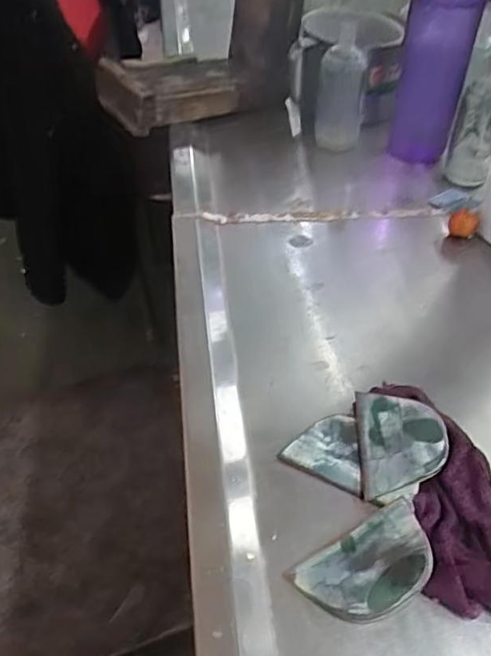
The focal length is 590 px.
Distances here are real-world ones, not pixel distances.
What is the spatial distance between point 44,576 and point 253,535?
73.0 centimetres

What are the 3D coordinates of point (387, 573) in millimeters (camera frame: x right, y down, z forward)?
(84, 145, 323)

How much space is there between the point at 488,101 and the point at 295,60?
0.813 feet

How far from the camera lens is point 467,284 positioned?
615 mm

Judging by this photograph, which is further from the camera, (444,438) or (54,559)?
(54,559)

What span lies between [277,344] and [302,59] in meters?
0.418

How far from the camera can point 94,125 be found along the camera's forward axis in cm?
120.5

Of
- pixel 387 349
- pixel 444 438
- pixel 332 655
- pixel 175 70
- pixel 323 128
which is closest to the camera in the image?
pixel 332 655

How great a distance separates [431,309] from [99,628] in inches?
27.53

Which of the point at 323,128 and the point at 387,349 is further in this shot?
the point at 323,128

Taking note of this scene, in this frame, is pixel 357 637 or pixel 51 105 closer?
pixel 357 637

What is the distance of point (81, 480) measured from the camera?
109.6 centimetres

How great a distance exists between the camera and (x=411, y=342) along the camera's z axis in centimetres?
60.0

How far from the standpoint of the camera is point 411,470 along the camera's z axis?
0.375m

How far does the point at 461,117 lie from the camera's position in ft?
2.377

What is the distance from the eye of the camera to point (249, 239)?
2.057 ft

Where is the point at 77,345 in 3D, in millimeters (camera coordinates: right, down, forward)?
(-422, 60, 1558)

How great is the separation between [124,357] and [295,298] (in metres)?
1.074

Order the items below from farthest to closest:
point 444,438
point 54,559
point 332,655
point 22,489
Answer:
point 22,489
point 54,559
point 444,438
point 332,655

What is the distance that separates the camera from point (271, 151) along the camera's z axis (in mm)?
819

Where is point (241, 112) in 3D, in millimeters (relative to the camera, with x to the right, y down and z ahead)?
(-1, -269, 842)

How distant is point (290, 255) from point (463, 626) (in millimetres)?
381

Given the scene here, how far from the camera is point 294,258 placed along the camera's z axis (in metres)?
0.599
